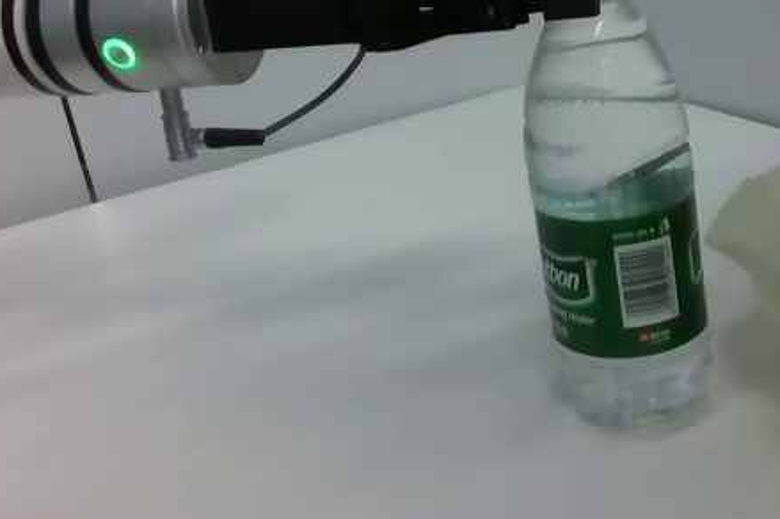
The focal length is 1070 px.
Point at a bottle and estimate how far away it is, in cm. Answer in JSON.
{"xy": [606, 123], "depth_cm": 35.5}
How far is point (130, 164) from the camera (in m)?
0.819
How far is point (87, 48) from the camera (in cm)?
39.9
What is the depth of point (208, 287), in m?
0.599
